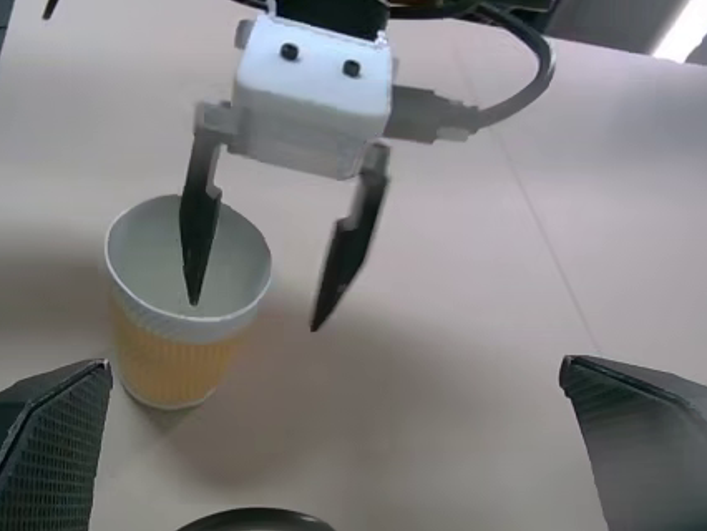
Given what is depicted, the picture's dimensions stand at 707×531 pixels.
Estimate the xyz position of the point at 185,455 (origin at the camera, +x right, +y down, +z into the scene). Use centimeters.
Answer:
(-8.0, 9.0, 29.8)

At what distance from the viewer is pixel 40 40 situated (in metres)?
0.475

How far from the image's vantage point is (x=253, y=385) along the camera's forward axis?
13.25 inches

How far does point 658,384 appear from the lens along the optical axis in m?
0.085

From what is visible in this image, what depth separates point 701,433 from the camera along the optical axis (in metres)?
0.075

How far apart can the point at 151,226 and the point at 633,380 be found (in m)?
0.235

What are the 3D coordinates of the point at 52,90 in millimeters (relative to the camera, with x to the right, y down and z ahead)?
(-209, -122, 442)

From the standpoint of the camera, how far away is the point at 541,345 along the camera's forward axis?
1.413ft

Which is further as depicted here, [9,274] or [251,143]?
[9,274]

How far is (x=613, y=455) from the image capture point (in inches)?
3.58

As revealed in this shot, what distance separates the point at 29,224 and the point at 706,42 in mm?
1037

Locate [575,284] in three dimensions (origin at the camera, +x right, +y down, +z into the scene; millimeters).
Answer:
(155, 14, 485)

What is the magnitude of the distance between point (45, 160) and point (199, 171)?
0.205m

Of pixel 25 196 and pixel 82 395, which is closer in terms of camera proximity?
pixel 82 395

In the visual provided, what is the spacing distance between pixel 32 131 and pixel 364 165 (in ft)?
0.895

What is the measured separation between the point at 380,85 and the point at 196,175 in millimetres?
77

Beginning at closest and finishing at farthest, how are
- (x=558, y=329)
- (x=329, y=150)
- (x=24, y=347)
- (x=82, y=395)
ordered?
(x=82, y=395) < (x=329, y=150) < (x=24, y=347) < (x=558, y=329)

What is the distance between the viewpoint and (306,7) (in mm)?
230

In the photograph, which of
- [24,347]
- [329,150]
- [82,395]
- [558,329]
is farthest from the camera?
[558,329]

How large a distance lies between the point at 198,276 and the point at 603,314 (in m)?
0.310

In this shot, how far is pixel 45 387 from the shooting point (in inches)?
3.07

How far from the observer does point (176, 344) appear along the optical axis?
267 millimetres
